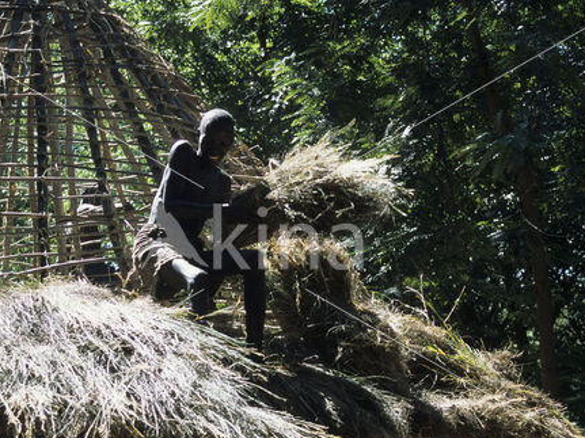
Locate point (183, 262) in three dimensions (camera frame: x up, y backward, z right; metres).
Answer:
(-0.24, -5.22, -0.59)

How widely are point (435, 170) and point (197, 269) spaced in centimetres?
608

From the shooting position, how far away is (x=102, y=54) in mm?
7549

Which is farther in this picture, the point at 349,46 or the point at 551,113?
the point at 349,46

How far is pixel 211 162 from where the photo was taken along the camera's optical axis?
221 inches

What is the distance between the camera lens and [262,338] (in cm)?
524

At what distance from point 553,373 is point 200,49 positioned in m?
8.62

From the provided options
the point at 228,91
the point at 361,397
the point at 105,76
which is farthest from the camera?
the point at 228,91

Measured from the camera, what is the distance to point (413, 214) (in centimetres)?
1043

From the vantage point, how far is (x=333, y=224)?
17.9ft

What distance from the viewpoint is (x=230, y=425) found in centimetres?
412

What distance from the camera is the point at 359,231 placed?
5.92 metres

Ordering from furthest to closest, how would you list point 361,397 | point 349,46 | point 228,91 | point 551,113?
point 228,91 > point 349,46 > point 551,113 > point 361,397

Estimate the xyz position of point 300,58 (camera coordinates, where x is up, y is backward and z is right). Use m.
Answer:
(1.94, -11.76, 0.10)

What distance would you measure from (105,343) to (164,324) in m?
0.32

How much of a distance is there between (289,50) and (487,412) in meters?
7.39

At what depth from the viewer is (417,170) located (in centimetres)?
1072

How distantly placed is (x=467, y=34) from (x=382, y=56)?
149 cm

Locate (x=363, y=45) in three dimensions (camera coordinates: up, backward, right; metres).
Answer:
(2.08, -11.65, 0.84)

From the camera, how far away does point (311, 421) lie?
477cm

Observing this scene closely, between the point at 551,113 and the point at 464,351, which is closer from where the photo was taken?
the point at 464,351

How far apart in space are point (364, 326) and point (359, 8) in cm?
665

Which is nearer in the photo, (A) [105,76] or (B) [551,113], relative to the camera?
(A) [105,76]
